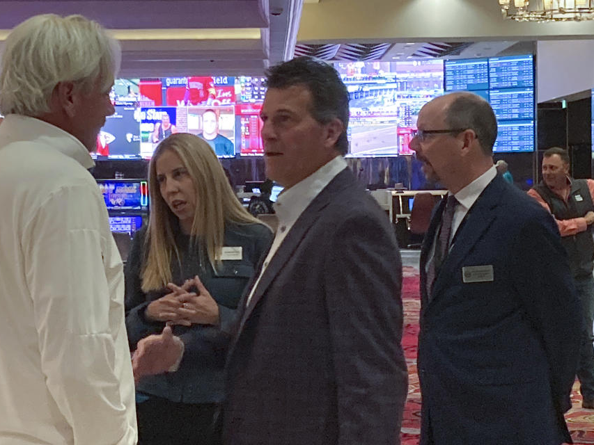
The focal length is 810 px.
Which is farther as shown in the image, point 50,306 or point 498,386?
point 498,386

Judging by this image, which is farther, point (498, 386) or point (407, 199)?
point (407, 199)

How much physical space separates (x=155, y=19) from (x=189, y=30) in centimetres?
161

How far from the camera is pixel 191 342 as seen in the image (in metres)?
2.20

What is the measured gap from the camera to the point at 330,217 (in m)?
1.63

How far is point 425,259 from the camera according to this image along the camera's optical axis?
2684 mm

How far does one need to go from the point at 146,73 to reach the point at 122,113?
3.40 ft

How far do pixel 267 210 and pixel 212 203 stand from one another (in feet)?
20.8

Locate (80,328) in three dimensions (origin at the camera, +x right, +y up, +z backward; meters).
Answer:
(-0.37, -0.18, -1.39)

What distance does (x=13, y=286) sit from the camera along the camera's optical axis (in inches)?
56.7

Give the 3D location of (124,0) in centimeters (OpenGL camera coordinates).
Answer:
(-156, 201, -729)

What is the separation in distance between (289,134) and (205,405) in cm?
89

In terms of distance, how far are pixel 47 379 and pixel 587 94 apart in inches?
582

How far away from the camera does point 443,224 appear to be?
2.60 metres

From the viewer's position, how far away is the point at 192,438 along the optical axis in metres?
2.24

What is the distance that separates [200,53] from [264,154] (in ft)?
28.1

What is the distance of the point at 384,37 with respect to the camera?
33.7 ft

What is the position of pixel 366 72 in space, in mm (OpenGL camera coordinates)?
(1384, 2984, -16085)

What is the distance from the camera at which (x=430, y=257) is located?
2.67m

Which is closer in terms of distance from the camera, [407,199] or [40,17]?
[40,17]

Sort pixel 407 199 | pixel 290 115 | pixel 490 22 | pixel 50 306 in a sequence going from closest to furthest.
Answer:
pixel 50 306, pixel 290 115, pixel 490 22, pixel 407 199

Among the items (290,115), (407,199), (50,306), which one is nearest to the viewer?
(50,306)

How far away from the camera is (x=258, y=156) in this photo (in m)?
14.4
